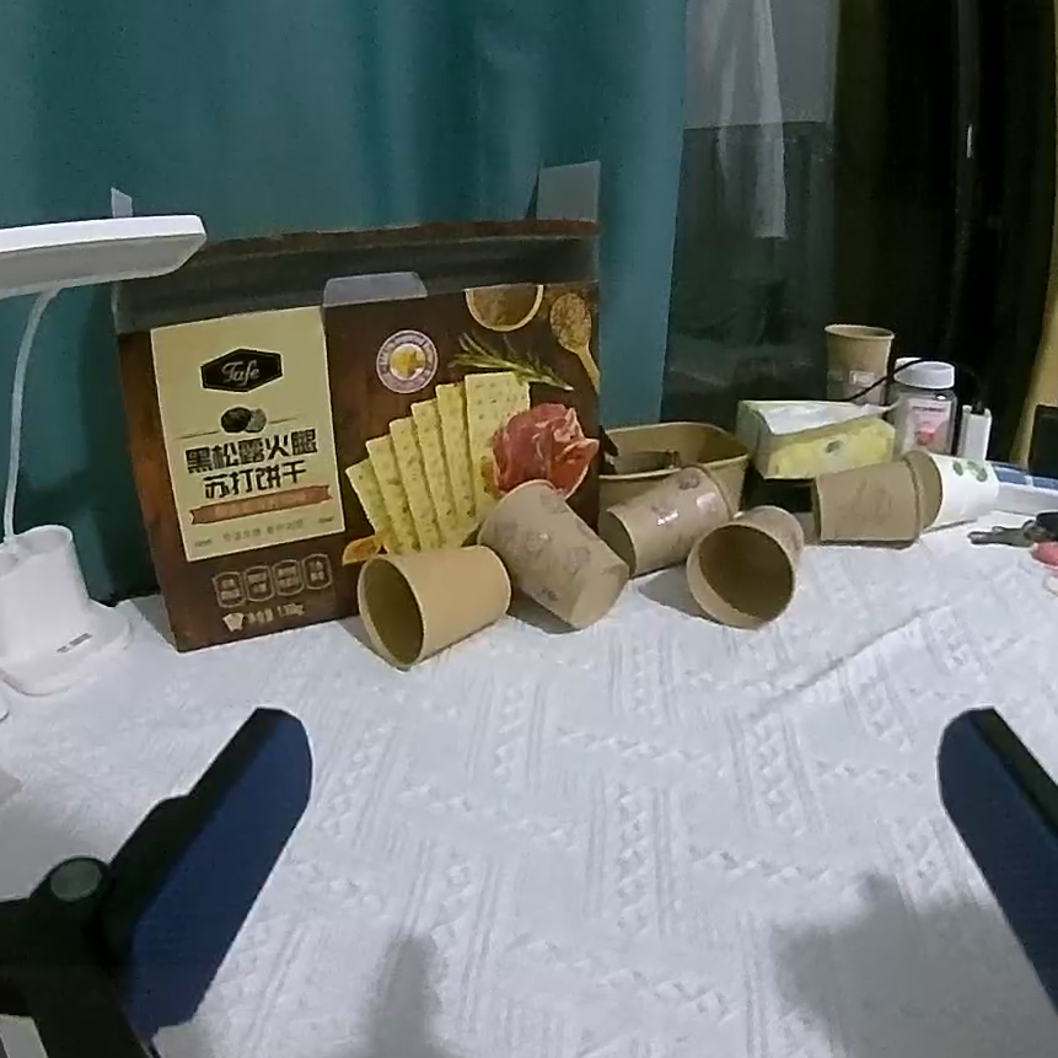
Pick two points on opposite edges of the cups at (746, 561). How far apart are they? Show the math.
True size ≈ 7.4 cm
Edges: (723, 523), (779, 616)
Size in the image = √((779 − 723)² + (616 − 523)²) = 109 px
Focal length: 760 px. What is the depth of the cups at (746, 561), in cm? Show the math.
Distance from the camera = focal length × true size / size in the image = 760 × 7.4 / 109 = 51.6 cm
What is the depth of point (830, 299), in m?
1.359
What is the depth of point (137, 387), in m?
0.382
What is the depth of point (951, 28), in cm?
101.7
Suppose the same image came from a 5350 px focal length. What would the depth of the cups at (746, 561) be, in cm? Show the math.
Distance from the camera = focal length × true size / size in the image = 5350 × 7.4 / 109 = 363.2 cm
